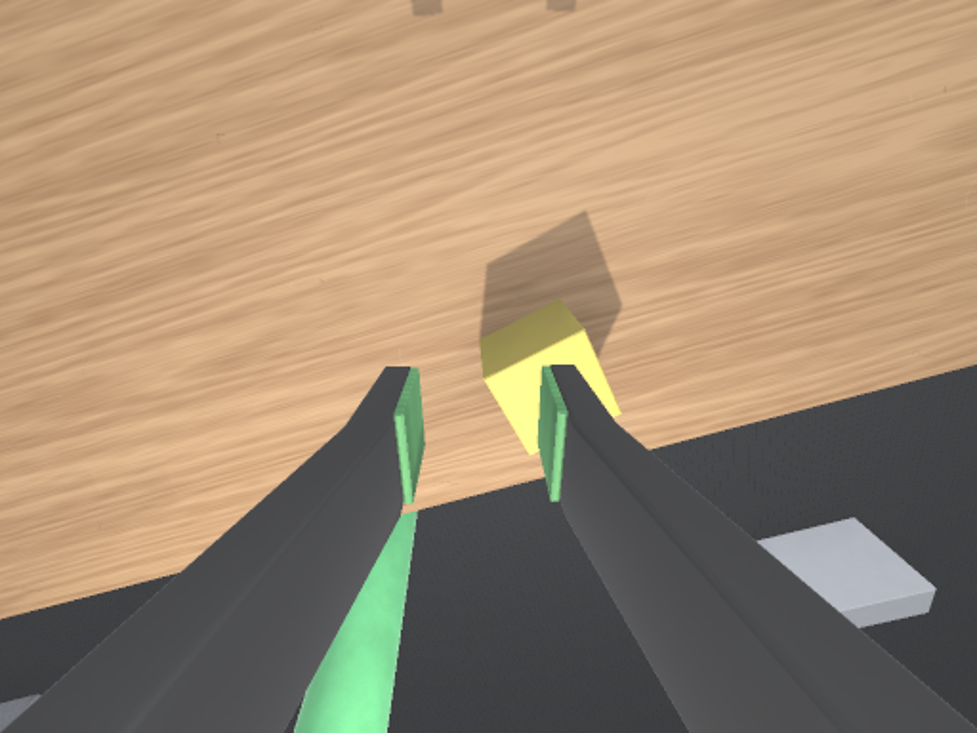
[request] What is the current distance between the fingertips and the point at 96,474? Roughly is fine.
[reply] Looks like 28cm.
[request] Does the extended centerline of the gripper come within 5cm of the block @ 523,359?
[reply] yes
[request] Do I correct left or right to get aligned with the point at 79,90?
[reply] Left, as far as I can tell.
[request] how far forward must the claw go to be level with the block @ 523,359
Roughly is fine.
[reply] Something like 7cm.
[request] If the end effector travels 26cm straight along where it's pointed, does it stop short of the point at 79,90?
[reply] no
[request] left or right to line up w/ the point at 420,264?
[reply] Left, I think.
